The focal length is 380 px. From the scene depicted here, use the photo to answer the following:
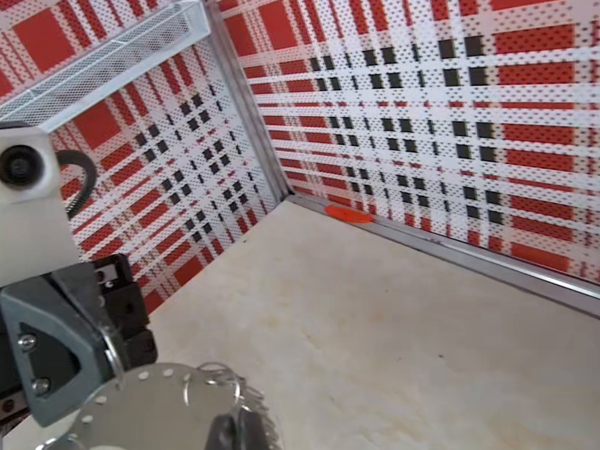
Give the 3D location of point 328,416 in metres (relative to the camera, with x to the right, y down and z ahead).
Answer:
(0.031, 0.218, 0.475)

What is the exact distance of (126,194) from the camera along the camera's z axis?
716 mm

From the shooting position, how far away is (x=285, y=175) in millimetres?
924

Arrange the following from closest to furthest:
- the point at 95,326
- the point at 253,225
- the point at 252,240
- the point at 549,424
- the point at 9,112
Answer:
1. the point at 95,326
2. the point at 549,424
3. the point at 9,112
4. the point at 252,240
5. the point at 253,225

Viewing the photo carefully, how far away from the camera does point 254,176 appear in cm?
90.4

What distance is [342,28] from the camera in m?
0.56

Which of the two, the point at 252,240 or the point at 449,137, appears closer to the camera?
the point at 449,137

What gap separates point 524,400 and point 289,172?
0.60 metres

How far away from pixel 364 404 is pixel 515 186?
320mm

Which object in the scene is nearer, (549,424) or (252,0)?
(549,424)

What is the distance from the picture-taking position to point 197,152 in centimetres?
79.5

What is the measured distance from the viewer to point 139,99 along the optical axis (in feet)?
2.27

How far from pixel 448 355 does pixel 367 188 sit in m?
0.34

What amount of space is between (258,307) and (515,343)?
355 millimetres

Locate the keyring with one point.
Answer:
[150, 408]

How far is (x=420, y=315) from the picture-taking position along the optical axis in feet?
1.79

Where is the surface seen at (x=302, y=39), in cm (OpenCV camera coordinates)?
(-0.1, -27.9, 62.7)

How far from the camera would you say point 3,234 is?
17.1 centimetres
